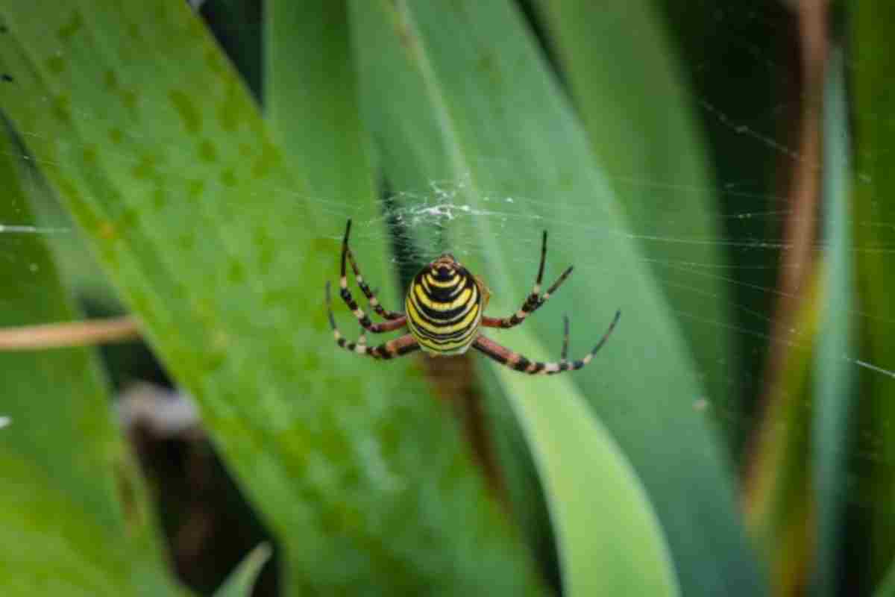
* **sensor-to-spider at <449, 316> distance:** 16.0 centimetres
* **sensor-to-point at <62, 418> distance:** 14.2 centimetres
* **the point at <711, 76> camera depth:** 16.7 centimetres
* **range the spider at <449, 316> to the point at <711, 76>:** 4.7 centimetres
* **sensor-to-point at <762, 6> distance:** 17.5 centimetres
* **the point at <701, 33> camera distance:** 16.7 centimetres
* **dist the point at <762, 6> to the point at <701, 33>:** 1.4 centimetres
